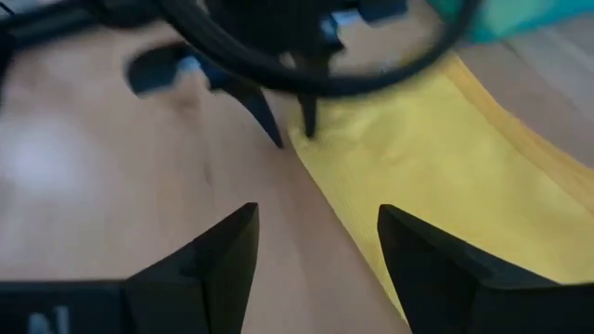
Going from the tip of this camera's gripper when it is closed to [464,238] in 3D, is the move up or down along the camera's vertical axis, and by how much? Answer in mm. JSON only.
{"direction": "down", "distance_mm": 28}

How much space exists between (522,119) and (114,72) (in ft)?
1.346

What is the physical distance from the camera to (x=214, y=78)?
0.199 metres

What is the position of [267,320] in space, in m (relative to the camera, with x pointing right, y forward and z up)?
(-0.017, 0.187, -0.097)

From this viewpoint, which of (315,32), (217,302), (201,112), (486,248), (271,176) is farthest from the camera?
(201,112)

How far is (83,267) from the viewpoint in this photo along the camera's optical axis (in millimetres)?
227

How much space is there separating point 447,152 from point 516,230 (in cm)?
6.8

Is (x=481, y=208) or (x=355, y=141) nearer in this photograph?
(x=481, y=208)

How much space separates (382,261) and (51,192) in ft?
0.958

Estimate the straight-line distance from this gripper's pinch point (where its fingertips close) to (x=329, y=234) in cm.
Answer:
10.5

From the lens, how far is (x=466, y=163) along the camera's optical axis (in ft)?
0.717

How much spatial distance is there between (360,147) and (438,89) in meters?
0.089

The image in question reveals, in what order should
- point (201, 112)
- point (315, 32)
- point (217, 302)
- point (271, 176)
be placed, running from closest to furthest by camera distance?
point (217, 302) → point (315, 32) → point (271, 176) → point (201, 112)

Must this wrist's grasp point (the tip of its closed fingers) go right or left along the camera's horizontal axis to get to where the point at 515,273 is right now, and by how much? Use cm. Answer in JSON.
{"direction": "right", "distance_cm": 3.4}

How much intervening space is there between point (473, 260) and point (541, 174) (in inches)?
7.58

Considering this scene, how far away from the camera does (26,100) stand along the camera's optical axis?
34.8 cm

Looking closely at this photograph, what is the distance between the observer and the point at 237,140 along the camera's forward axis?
0.265m

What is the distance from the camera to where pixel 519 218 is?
7.61 inches

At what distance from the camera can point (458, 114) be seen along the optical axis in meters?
0.241

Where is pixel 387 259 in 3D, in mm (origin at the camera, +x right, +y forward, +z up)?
(30, 97, -30)

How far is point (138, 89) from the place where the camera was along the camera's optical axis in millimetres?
189

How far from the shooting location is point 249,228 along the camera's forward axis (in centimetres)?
8.7

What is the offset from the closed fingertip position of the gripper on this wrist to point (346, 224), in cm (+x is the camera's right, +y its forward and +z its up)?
(2.6, 10.1, -2.2)

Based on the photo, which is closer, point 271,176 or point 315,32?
point 315,32

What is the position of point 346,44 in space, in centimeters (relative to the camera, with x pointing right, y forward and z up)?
(5.3, 30.5, 12.4)

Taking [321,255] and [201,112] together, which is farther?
[201,112]

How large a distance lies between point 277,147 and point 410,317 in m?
0.187
